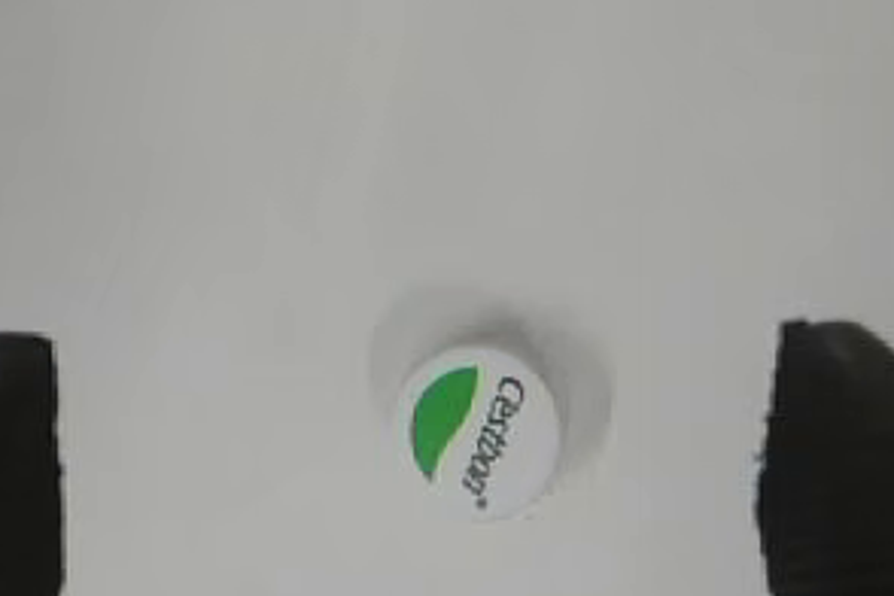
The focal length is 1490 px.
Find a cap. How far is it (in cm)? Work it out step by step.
Pixel: (475, 433)
Edge pixels: (430, 357), (538, 496)
Span in the image = √((538 − 430)² + (496 − 357)²) = 176 px
True span ≈ 3.0 cm
Depth = focal length × true span ÷ span in the image = 1490 × 3.0 ÷ 176 = 25.4 cm
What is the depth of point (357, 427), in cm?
27.3
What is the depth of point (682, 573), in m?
0.265
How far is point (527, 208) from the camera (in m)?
0.273
